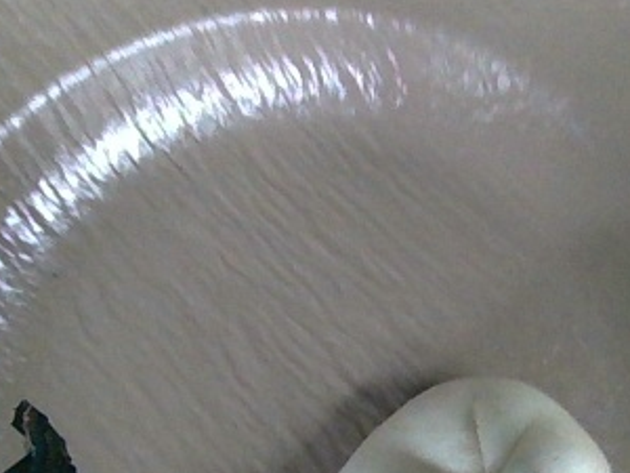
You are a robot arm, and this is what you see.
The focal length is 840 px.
The surface at (431, 457) appears at a camera distance of 13 centimeters.
Going straight from the surface at (95, 188) to the surface at (360, 55) covers 6 centimeters.
Between the surface at (3, 339) and the surface at (360, 55), the one more in the foreground is the surface at (3, 339).
The z-distance from the camera to the surface at (137, 19) is 17 centimeters.
Relative to the camera, the surface at (122, 5) sits at a depth of 17 centimeters.
From the lens, the surface at (402, 303) is about 17 centimeters away.
